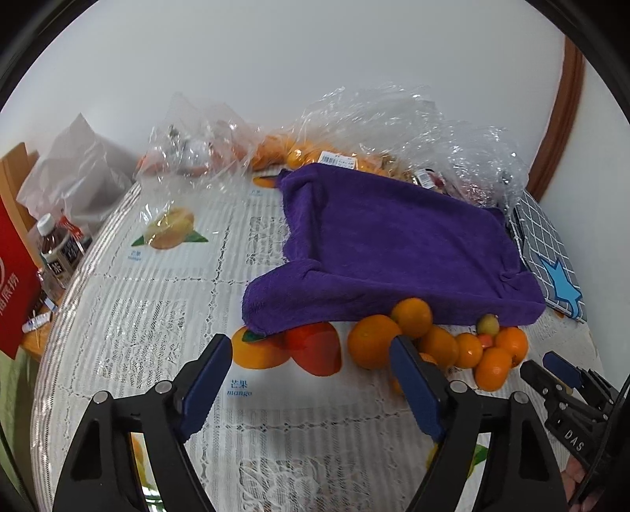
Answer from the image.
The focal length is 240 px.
Q1. Along the viewing direction, how far away is point <114, 326> (cm)?
A1. Its depth is about 15.0 cm.

Q2. what is distance between point <142, 216> and point <258, 473>
Give it in cm.
A2. Approximately 25.4 cm.

Q3. Find the distance between point <179, 203> and point <114, 326>. Give it in cm.
A3. 16.2 cm or so.

Q4. please estimate depth for point <488, 379>
Give it in cm.
A4. 14.9 cm or so.

Q5. Is it point <299, 408> or point <142, 216> that's closer to the camera?
A5. point <299, 408>

